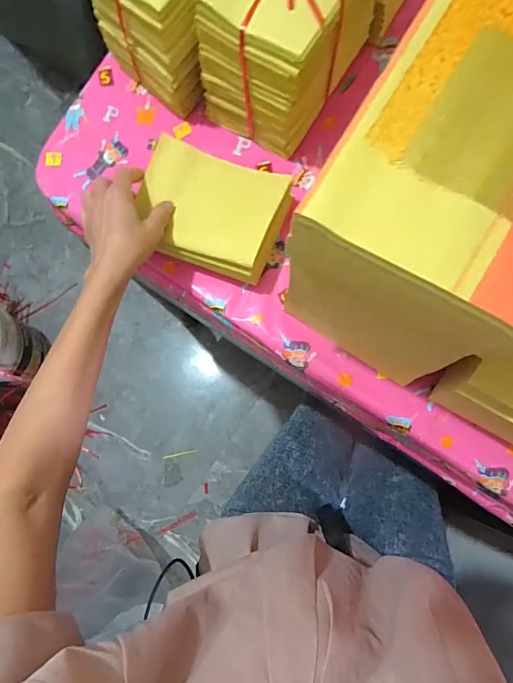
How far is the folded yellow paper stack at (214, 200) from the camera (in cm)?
46.3
